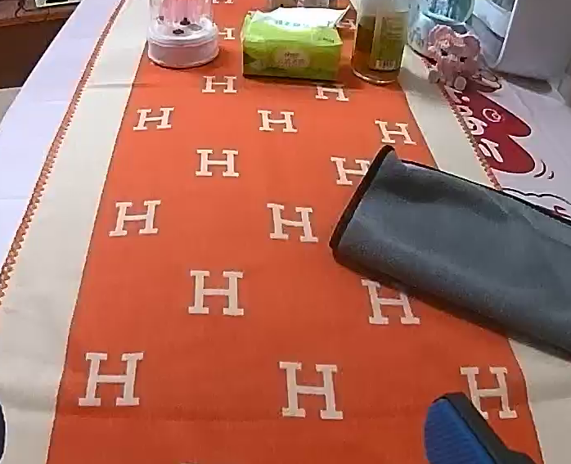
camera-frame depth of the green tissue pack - 65.3 centimeters.
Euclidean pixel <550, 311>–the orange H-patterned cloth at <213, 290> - 31.0 centimeters.
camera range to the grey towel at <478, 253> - 47.3 centimeters.
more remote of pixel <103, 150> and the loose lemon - No loose lemon in this image.
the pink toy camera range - 69.8 centimeters.
